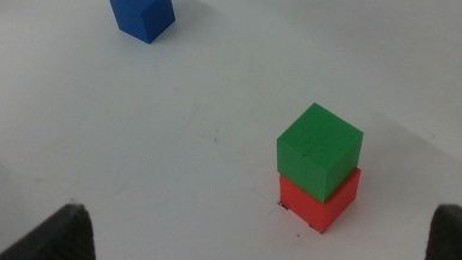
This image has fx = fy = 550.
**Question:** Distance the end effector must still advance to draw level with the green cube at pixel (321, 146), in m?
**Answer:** 0.281

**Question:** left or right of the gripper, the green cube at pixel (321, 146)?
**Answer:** right

